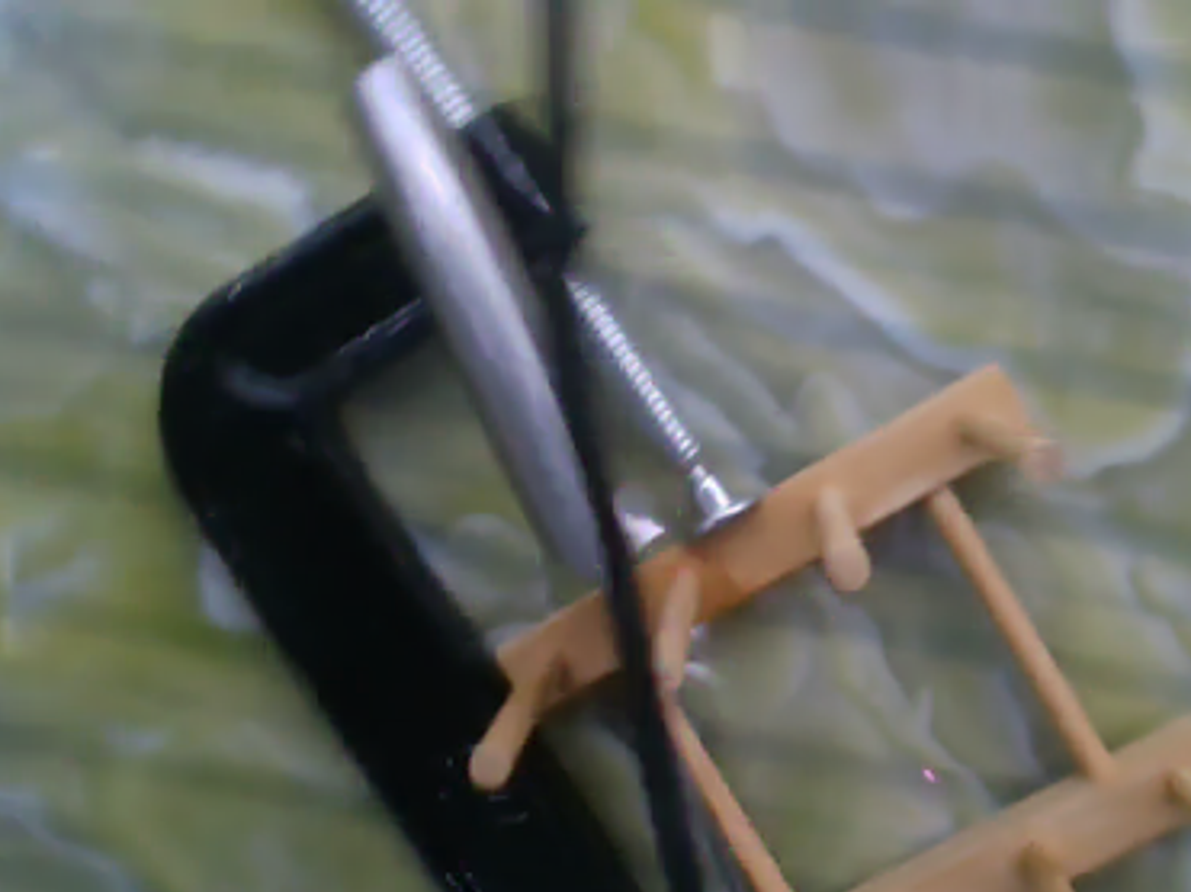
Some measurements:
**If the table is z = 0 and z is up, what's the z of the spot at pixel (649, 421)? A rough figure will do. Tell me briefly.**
It's 2 centimetres up.

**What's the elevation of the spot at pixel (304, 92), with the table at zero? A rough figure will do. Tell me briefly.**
It's 0 centimetres up.

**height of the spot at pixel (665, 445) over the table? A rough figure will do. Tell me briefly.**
It's 2 centimetres up.

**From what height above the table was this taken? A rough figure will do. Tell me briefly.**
It's 40 centimetres up.

